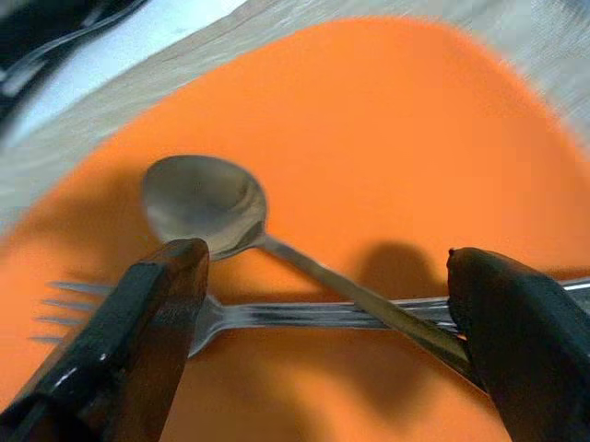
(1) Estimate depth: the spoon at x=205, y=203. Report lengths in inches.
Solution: 5.7
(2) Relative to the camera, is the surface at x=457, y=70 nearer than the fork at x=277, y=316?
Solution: No
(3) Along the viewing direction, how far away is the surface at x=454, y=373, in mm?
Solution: 99
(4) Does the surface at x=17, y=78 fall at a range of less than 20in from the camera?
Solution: Yes
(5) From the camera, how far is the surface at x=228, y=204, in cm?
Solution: 14.2
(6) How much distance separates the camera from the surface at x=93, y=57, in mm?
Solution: 255
